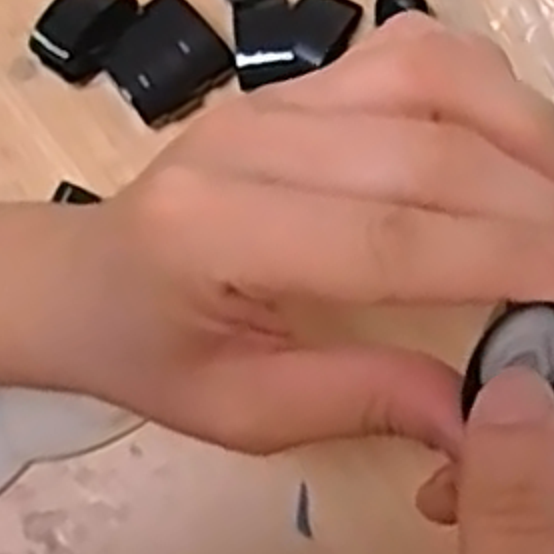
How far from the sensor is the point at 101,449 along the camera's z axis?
351 mm

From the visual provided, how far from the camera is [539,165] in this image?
0.736 feet

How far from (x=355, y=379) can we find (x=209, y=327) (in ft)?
0.101

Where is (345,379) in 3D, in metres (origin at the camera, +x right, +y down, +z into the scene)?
(0.014, 0.020, 0.234)

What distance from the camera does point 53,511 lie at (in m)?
0.350

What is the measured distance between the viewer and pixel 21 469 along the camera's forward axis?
35.1cm

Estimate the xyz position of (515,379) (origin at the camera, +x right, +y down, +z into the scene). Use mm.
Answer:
(44, 19, 213)

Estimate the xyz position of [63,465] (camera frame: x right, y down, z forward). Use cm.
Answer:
(-6.2, 5.4, 35.1)

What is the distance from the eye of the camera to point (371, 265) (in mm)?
211

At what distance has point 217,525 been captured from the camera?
1.136 feet

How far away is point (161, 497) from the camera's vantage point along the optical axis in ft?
1.141

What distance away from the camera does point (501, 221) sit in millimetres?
211

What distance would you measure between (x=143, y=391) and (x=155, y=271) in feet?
0.131

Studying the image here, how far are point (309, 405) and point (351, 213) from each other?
0.045 meters

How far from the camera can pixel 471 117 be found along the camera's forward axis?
0.729 ft
